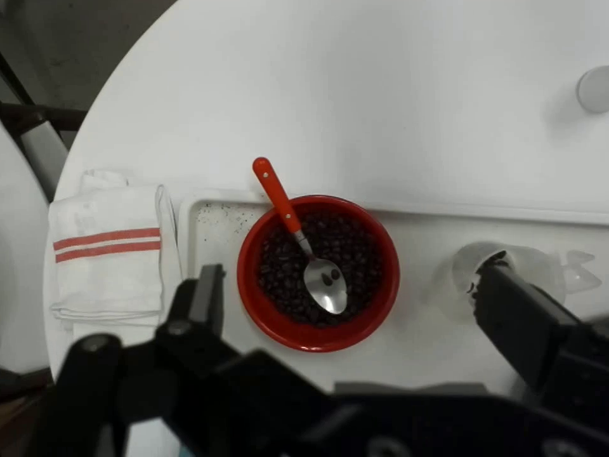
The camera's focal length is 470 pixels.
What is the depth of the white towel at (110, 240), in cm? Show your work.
Actual size ≈ 17.1 cm
Opposite edges: (108, 324), (113, 172)
Size in the image = √((113 - 108)² + (324 - 172)²) = 152 px
Distance = focal length × actual size / size in the image = 470 × 17.1 / 152 = 52.9 cm
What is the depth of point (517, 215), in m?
0.485
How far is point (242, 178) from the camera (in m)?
0.533
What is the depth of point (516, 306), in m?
0.137
